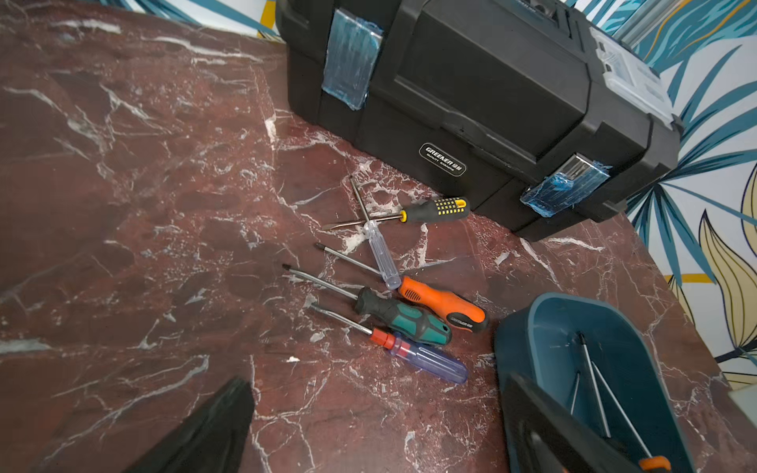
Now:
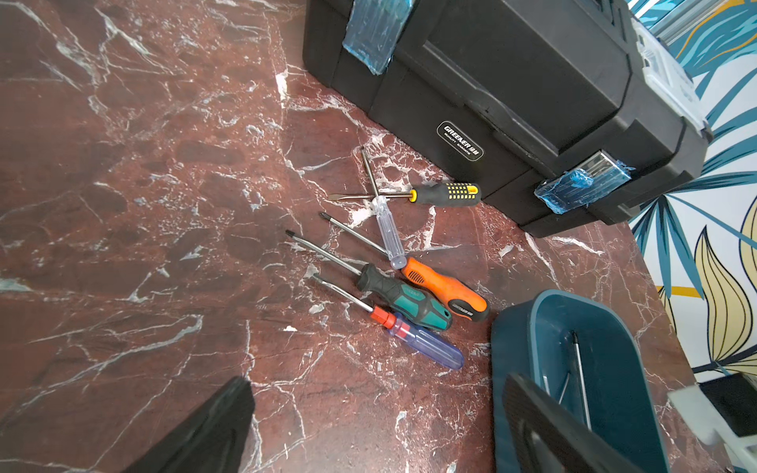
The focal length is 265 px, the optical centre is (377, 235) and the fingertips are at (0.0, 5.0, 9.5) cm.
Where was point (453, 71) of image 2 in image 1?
[425, 99]
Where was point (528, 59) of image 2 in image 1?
[492, 80]
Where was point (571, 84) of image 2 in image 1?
[536, 97]
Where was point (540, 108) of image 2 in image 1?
[512, 121]
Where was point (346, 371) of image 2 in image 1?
[350, 396]
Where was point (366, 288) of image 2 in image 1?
[363, 311]
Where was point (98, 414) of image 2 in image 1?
[116, 461]
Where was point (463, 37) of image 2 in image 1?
[430, 68]
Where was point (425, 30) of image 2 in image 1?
[394, 66]
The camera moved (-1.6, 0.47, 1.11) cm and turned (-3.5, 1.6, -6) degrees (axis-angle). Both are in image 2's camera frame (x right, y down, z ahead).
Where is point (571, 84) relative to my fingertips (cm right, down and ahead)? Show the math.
Match in image 1: (536, 97)
Lens distortion: small, but non-square pixels can throw off triangulation
Estimated depth: about 22.2 cm
Right of the camera: about 16.3 cm
Down from the camera: about -11.8 cm
Offset = (right, down, depth) - fingertips = (16.3, -11.8, 22.2) - (0.0, 5.0, 9.5) = (16.3, -16.8, 12.7) cm
Is that point where the fingertips would close? no
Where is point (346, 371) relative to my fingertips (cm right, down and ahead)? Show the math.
Match in image 1: (350, 396)
Lens distortion: small, but non-square pixels can throw off triangulation
Estimated depth: about 22.7 cm
Right of the camera: about -2.7 cm
Down from the camera: about 11.0 cm
Offset = (right, down, depth) - fingertips = (-2.7, 11.0, 22.7) - (0.0, 5.0, 9.5) = (-2.7, 6.0, 13.2) cm
Is that point where the fingertips would close? no
